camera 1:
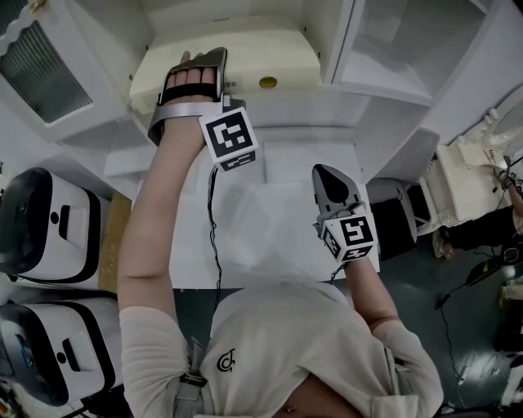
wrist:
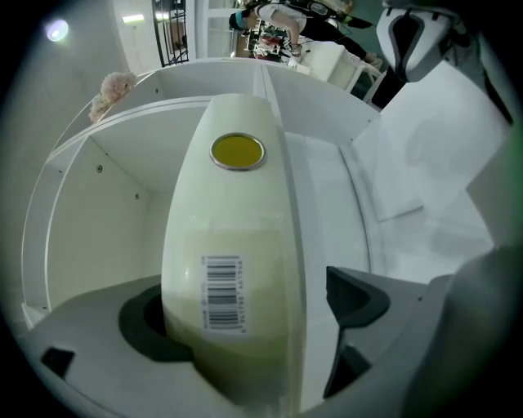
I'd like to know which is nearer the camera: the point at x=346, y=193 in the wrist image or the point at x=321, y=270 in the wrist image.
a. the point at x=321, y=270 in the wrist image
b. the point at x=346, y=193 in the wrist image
a.
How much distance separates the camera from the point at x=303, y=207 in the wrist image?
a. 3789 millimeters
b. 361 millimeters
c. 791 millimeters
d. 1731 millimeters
b.
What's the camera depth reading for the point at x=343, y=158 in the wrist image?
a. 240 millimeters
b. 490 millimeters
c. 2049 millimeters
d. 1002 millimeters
b.
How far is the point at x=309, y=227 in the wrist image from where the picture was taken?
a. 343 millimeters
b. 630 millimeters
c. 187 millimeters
a.
